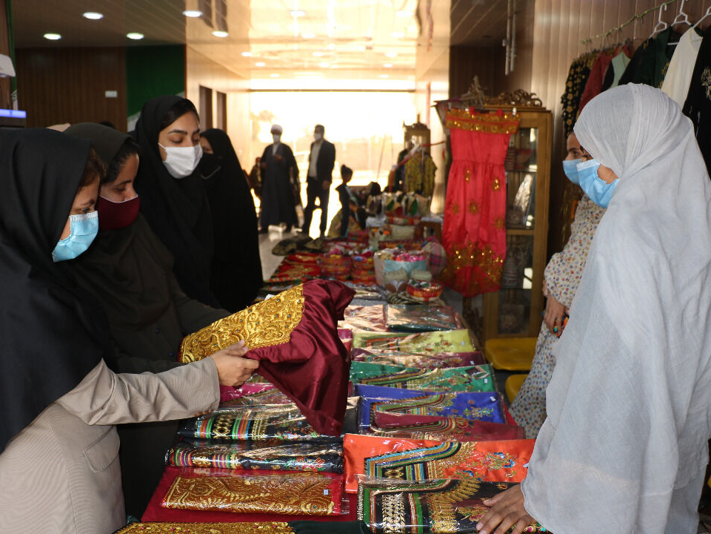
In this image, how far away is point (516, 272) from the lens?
4.44m

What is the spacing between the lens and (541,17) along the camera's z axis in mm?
5374

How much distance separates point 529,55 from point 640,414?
5.45 metres

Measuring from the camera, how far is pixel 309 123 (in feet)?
64.6

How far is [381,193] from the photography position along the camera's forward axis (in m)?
7.90

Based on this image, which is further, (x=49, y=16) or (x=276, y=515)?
(x=49, y=16)

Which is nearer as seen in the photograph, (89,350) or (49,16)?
(89,350)

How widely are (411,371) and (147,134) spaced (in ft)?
4.34

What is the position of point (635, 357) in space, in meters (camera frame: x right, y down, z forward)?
(0.47, 0.15, 1.09)

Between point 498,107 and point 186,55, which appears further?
point 186,55

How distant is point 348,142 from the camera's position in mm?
19999

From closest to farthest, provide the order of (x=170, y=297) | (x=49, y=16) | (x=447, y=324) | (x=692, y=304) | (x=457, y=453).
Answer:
1. (x=692, y=304)
2. (x=457, y=453)
3. (x=170, y=297)
4. (x=447, y=324)
5. (x=49, y=16)

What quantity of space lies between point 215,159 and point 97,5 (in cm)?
456

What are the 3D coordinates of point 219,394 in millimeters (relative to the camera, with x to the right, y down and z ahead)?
(-311, 290, 1466)

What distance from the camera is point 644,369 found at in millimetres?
1095

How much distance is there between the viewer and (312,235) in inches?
410

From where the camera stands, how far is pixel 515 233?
4380mm

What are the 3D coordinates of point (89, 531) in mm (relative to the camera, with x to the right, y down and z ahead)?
(-522, 519, 1258)

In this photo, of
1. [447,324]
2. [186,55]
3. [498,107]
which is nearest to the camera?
[447,324]

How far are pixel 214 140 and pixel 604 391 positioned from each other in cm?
339

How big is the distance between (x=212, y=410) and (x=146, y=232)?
1.98 feet

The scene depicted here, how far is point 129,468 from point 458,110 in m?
3.16

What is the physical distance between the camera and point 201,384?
1.45 m
